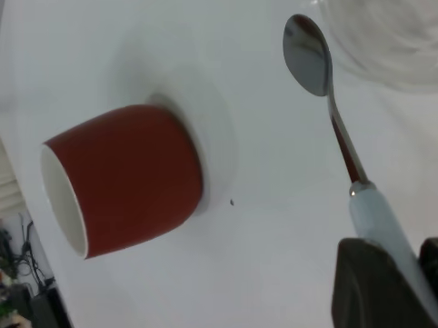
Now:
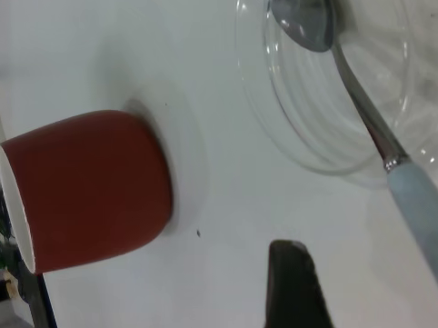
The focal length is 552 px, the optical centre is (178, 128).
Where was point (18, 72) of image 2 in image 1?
[24, 99]
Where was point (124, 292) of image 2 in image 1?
[157, 286]
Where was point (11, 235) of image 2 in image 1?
[18, 275]
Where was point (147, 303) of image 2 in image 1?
[184, 290]
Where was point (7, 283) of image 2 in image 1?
[18, 326]
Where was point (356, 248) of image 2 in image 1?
[386, 172]
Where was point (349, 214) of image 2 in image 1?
[376, 144]
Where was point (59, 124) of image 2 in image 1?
[91, 123]
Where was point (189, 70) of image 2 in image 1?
[210, 54]
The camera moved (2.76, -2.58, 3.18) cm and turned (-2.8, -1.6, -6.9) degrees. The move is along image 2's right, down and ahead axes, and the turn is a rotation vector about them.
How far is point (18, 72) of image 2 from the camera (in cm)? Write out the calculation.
Match in image 1: (24, 99)
Lens distortion: small
With the camera's turn undone = (24, 99) rotated by (2.8, 1.6, 6.9) degrees = (46, 55)
Parallax in x = 46 - 18 = 28 px
Pixels from centre = 46 - 178 = -132 px
Depth = (focal length * move right - pixels from centre * move ahead) / parallax = (552 * 2.76 - (-132) * 3.18) / 28 = (1523.52 - (-419.76)) / 28 = 1943.28 / 28 = 69.4 cm
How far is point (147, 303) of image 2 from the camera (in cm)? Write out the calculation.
Match in image 1: (184, 290)
Lens distortion: small
With the camera's turn undone = (184, 290) rotated by (2.8, 1.6, 6.9) degrees = (182, 262)
Parallax in y = 262 - 303 = -41 px
Pixels from centre = 262 - 128 = 134 px
Depth = (focal length * move down - pixels from centre * move ahead) / parallax = (552 * (-2.58) - 134 * 3.18) / (-41) = (-1424.16 - 426.12) / (-41) = -1850.28 / (-41) = 45.1 cm
